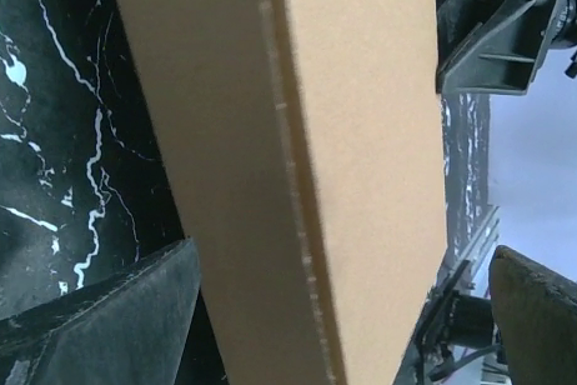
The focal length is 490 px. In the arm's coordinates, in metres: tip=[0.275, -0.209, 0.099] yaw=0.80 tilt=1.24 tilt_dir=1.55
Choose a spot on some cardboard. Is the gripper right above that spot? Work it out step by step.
Cardboard: at (276, 9)
Going straight down, the gripper lands at: (279, 246)
Gap right in the picture ≈ -0.016 m
Gap up in the picture ≈ 0.070 m
Picture right, in the arm's axes = (cos(yaw), sin(yaw)) = (cos(0.80), sin(0.80)) = (0.697, 0.717)
Picture up, in the arm's axes = (-sin(yaw), cos(yaw)) = (-0.717, 0.697)
Move = gap right × picture right + gap up × picture up = -0.016 × (0.697, 0.717) + 0.070 × (-0.717, 0.697) = (-0.061, 0.037) m
New position = tip + move = (0.275, -0.209) + (-0.061, 0.037) = (0.214, -0.172) m
Distance to move = √((-0.061)² + 0.037²) = 0.071 m
Lined up (within 0.02 m)? 0.071 ≥ 0.02, so no
